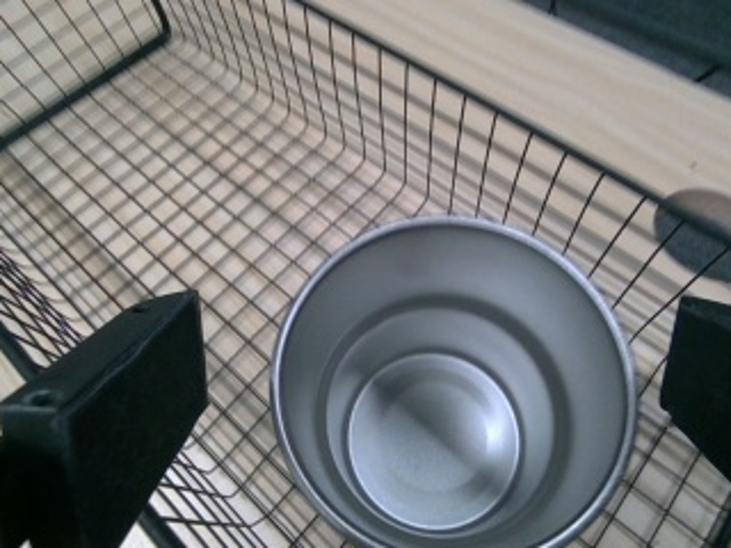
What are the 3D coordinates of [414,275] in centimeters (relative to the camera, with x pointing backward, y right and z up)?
(-13.4, 1.4, 0.0)

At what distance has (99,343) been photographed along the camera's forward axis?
0.228ft

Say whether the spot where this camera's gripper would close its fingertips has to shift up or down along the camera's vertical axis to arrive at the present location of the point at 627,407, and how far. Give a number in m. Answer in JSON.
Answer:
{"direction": "down", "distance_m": 0.023}

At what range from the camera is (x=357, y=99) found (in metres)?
0.263

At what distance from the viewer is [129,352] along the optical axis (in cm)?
6.7

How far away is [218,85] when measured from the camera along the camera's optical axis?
0.279 m

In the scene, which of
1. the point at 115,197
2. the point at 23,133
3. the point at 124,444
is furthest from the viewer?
the point at 23,133

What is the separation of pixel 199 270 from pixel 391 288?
12.0 cm

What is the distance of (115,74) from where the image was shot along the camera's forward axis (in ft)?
0.949

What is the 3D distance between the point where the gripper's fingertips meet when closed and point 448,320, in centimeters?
3.6

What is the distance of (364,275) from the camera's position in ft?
0.421

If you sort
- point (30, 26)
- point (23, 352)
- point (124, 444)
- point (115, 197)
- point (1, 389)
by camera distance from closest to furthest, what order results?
1. point (124, 444)
2. point (23, 352)
3. point (1, 389)
4. point (115, 197)
5. point (30, 26)

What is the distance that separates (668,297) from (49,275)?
271 millimetres

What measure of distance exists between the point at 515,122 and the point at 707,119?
6.16 inches

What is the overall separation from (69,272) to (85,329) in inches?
1.27

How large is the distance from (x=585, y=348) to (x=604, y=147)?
159 millimetres

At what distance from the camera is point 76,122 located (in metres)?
0.275

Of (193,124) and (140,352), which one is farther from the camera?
(193,124)

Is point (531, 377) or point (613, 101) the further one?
point (613, 101)

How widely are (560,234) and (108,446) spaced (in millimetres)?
201

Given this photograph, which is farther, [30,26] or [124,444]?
[30,26]

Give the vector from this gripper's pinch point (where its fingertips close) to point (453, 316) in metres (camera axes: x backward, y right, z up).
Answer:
(-0.032, 0.013, -0.006)

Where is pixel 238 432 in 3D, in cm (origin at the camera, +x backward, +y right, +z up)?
(-19.0, -4.8, -6.0)

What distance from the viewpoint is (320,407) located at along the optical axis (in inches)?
5.26

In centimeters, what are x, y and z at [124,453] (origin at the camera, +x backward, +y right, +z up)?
(-6.5, -3.1, -2.3)

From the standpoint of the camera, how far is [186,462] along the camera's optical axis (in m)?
0.186

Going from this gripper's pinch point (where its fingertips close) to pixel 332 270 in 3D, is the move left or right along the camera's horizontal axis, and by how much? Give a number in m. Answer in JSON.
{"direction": "left", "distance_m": 0.021}
